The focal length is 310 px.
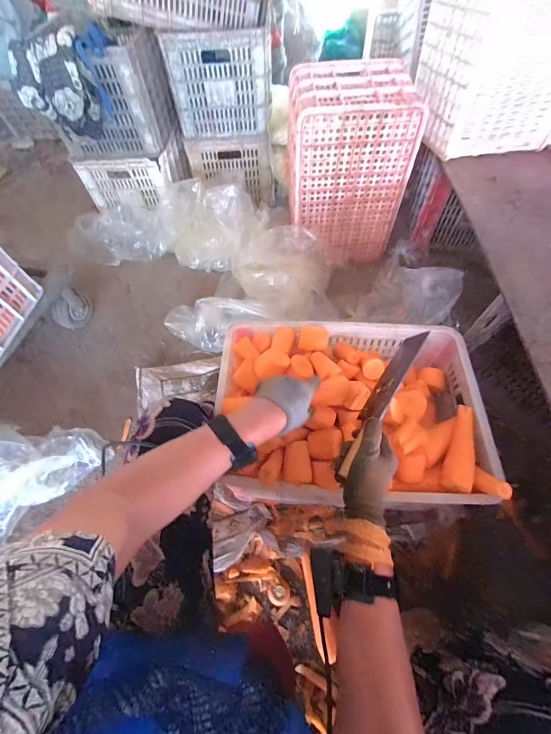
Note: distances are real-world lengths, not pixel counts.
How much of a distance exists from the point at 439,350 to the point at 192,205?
91.4cm

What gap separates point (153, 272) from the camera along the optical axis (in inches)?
47.99

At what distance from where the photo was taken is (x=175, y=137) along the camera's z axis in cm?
119.5

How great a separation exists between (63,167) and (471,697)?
2.31m

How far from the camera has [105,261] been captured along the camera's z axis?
1190mm

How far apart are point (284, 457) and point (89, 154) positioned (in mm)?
1205

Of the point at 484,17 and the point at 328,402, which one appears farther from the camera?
the point at 484,17

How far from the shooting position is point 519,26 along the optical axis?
686 millimetres

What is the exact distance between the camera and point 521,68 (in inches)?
29.38

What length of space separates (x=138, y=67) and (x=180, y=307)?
694mm

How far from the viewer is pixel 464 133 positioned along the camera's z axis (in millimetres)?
843

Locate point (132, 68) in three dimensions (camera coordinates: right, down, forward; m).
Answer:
(-0.410, -0.855, 0.886)

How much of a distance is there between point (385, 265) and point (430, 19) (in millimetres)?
653

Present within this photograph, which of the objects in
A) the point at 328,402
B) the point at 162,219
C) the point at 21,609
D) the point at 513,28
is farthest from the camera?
the point at 162,219

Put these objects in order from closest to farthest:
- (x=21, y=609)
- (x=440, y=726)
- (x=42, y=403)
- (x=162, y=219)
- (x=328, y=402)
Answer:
1. (x=21, y=609)
2. (x=440, y=726)
3. (x=328, y=402)
4. (x=42, y=403)
5. (x=162, y=219)

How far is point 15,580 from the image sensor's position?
201 mm

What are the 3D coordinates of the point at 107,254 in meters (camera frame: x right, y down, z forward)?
(-0.648, -0.432, 1.191)

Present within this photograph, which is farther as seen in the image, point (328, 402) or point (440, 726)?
point (328, 402)

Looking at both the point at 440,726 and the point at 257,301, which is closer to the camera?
the point at 440,726

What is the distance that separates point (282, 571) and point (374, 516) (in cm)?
40.6

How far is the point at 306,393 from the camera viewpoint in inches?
18.63

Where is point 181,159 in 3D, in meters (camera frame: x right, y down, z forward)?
(-0.387, -0.852, 1.270)

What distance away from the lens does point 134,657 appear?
334mm
